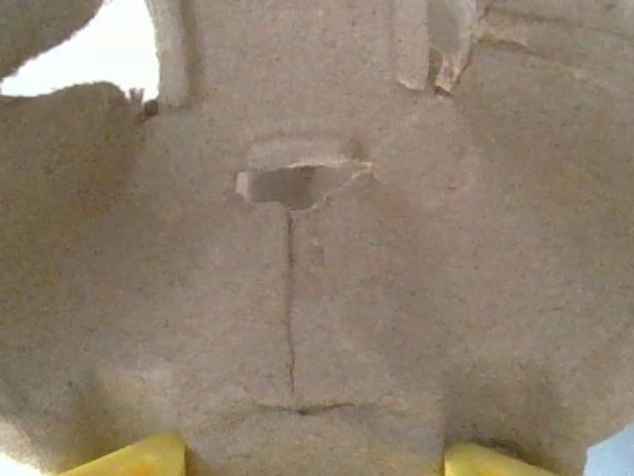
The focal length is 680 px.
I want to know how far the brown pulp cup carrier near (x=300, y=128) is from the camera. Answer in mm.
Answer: 97 mm
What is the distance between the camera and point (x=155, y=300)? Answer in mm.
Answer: 87 mm
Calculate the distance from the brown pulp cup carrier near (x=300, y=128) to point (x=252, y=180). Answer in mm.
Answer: 10 mm
